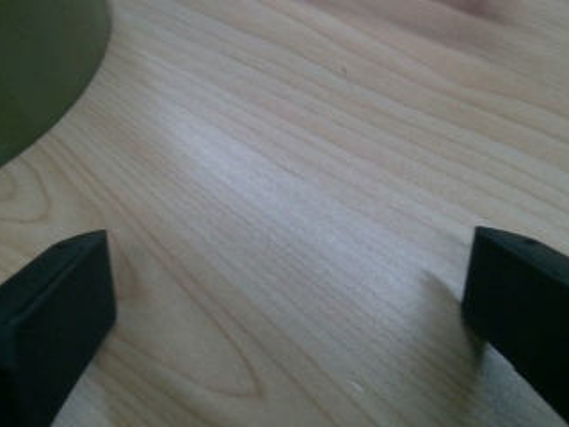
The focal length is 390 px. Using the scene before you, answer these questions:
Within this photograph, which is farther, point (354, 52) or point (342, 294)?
point (354, 52)

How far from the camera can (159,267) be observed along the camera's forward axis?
100 millimetres

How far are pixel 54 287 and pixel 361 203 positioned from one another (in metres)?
0.083

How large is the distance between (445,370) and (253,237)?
5.7cm

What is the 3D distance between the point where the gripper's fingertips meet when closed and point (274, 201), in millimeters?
10

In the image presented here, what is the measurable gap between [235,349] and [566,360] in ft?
0.208

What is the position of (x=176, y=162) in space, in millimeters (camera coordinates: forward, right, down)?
(115, -33, -15)

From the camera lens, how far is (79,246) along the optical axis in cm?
7.1

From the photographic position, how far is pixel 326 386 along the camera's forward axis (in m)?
0.091

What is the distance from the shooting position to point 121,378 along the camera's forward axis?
0.088 metres

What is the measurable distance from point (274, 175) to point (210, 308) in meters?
0.044

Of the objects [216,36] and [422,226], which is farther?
[216,36]

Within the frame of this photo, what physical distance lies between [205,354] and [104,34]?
119 mm

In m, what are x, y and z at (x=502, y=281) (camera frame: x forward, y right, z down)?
(0.077, 0.041, 0.013)

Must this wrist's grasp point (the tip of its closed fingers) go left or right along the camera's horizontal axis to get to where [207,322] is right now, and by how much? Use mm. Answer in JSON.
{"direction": "left", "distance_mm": 19}

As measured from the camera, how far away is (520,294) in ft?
0.238

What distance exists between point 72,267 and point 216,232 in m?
0.045

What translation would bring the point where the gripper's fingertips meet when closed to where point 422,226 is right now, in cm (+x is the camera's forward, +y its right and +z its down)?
(0.0, 3.9, -0.3)

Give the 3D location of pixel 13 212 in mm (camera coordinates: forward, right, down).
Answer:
(103, -77, 0)

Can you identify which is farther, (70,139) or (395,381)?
(70,139)

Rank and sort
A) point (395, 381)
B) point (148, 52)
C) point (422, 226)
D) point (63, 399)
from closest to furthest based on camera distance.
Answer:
point (63, 399) < point (395, 381) < point (422, 226) < point (148, 52)

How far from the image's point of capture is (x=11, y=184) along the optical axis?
107 millimetres

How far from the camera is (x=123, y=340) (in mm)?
92

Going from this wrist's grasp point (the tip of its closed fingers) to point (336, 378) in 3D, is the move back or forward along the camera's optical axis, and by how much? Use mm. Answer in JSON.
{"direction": "back", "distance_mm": 21}

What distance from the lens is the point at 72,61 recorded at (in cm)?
11.9

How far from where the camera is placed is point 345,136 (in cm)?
12.7

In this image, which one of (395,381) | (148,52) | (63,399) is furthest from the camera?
(148,52)
